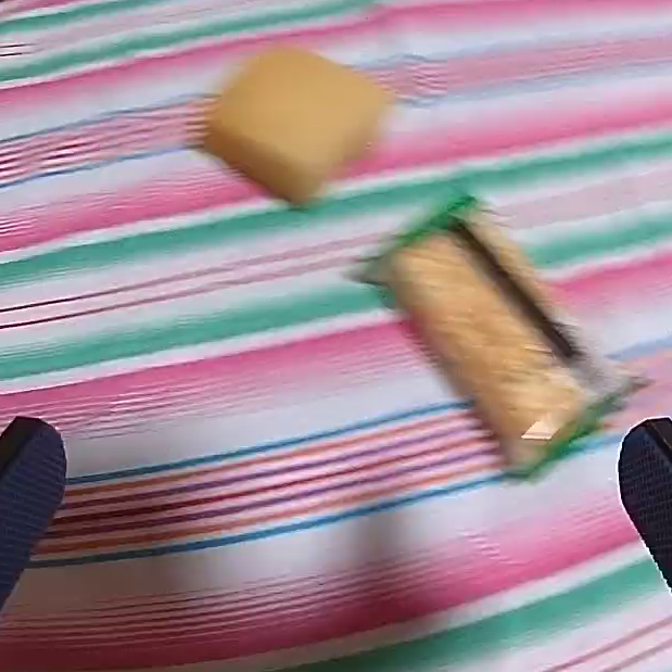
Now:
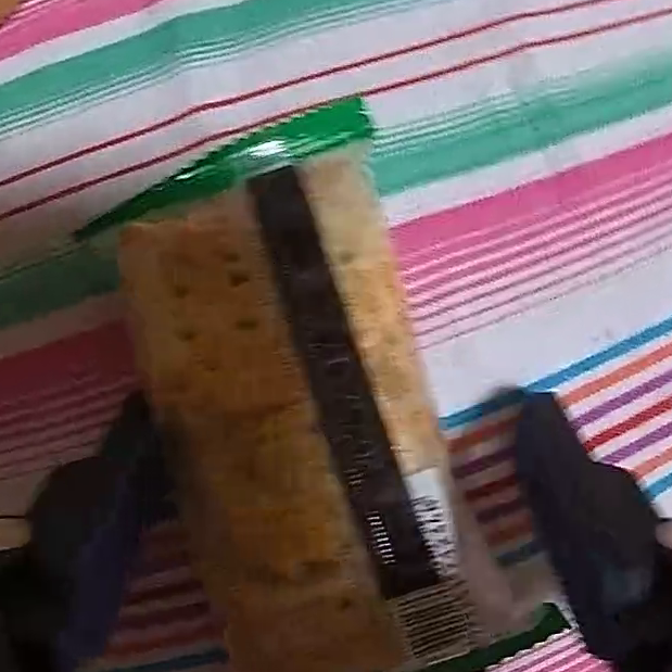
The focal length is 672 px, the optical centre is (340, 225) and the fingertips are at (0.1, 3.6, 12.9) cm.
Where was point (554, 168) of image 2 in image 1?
[653, 253]
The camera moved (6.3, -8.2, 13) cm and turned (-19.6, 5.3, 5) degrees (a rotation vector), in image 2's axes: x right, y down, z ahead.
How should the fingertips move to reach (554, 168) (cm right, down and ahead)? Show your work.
Same point in image 1: (653, 253)
Lens distortion: large, but it mostly cancels out here
Corrected for the turn = (653, 253) rotated by (19.6, -5.3, -5) degrees = (585, -5)
Disparity in y = -5 - 168 = -173 px
Pixels from centre = -5 - 225 = -230 px
Depth = (focal length × move down - pixels from centre × move ahead) / disparity = (672 × (-8.2) - (-230) × 13) / (-173) = (-5510.4 - (-2990)) / (-173) = -2520.4 / (-173) = 14.6 cm
Right of the camera ≈ 4.8 cm
Down from the camera ≈ -1.3 cm
From the fingertips = (right, down, depth) - fingertips = (4.8, -1.3, 14.6) - (0.1, 3.6, 12.9) = (4.7, -4.9, 1.7) cm
Between the fingers? no
